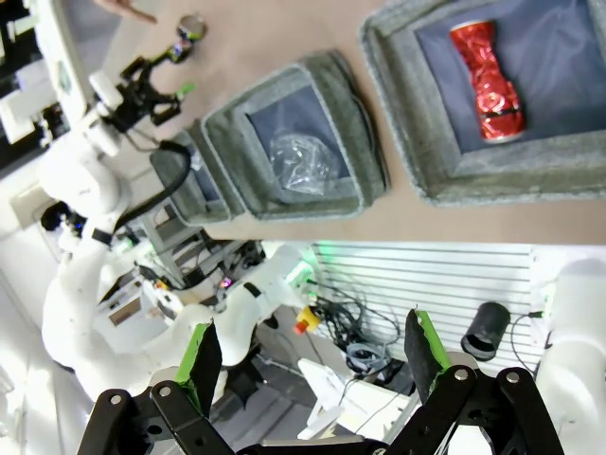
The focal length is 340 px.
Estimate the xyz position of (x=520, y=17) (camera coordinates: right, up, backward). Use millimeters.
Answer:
(217, 217, -245)

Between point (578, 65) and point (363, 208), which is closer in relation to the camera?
point (578, 65)

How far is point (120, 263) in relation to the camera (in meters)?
2.417

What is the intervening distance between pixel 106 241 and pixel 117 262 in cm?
207.6

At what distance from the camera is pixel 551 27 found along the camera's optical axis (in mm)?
228

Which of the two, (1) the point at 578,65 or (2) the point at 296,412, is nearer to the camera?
(1) the point at 578,65

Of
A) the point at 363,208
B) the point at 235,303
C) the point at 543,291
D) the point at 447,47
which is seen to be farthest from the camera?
the point at 235,303

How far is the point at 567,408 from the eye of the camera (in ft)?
0.956

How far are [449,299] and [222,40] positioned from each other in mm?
711

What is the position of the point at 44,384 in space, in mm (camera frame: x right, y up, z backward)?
(-3061, -1761, -3058)

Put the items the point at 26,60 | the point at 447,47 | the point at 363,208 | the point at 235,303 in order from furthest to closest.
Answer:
the point at 26,60, the point at 235,303, the point at 363,208, the point at 447,47

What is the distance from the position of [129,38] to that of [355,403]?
3.209 metres

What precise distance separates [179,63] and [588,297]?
2.779 ft

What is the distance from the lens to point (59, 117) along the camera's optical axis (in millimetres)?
4222

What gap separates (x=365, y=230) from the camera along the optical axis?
586mm

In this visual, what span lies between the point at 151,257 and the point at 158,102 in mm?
1928

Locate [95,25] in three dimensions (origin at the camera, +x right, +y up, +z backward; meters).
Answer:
(-2.236, 2.287, -2.783)

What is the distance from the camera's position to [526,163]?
1.064ft

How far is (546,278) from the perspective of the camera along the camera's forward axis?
1.671 ft

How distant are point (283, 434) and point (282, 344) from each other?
4.381ft

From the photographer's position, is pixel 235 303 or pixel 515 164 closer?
pixel 515 164

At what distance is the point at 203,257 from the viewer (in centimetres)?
260.6

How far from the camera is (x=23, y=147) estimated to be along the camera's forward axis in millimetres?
4230
